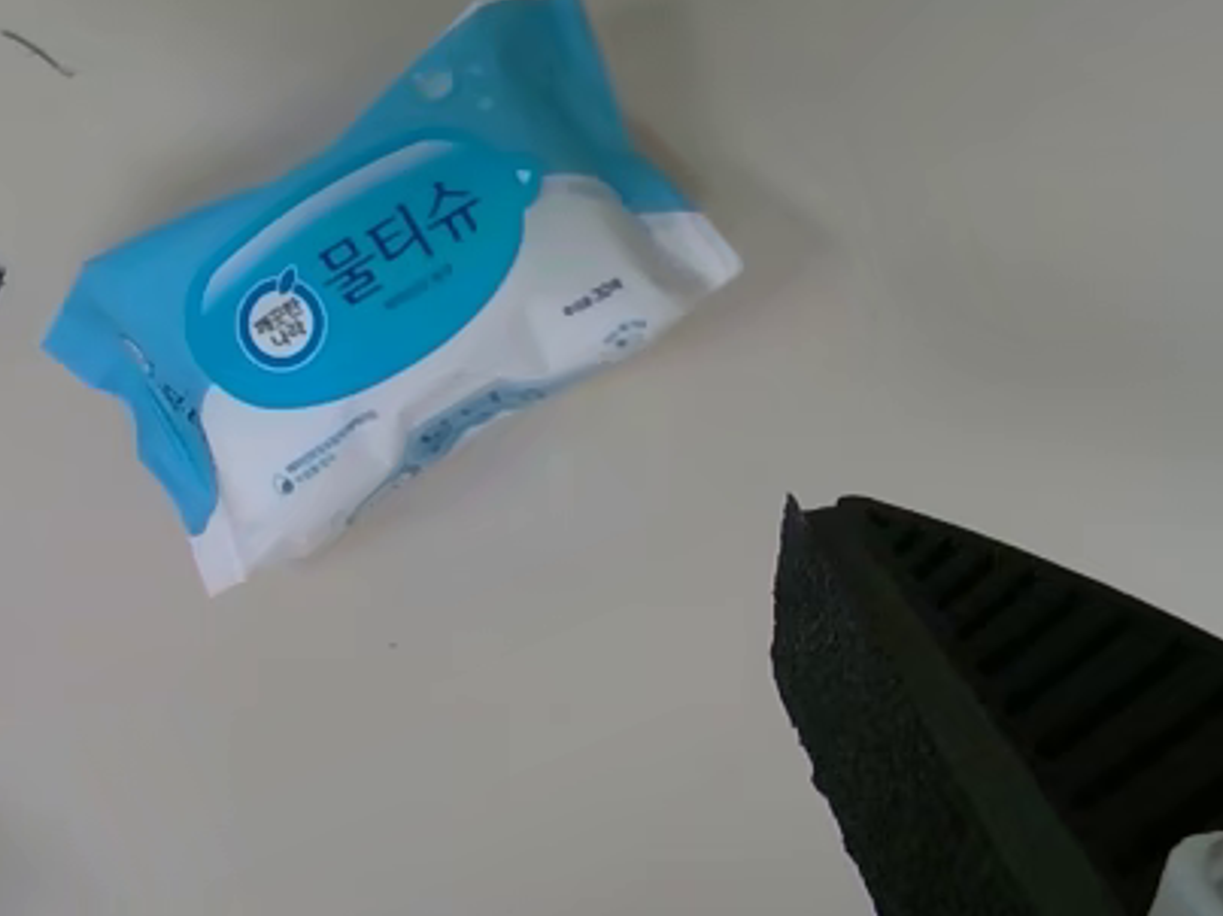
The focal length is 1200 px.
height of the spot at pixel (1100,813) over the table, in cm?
23.6
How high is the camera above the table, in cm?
31.2
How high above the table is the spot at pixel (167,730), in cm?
0.0
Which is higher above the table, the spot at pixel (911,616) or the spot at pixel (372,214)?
spot at pixel (911,616)
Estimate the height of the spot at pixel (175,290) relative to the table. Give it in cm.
5.5
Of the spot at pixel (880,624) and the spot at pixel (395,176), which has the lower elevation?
spot at pixel (395,176)
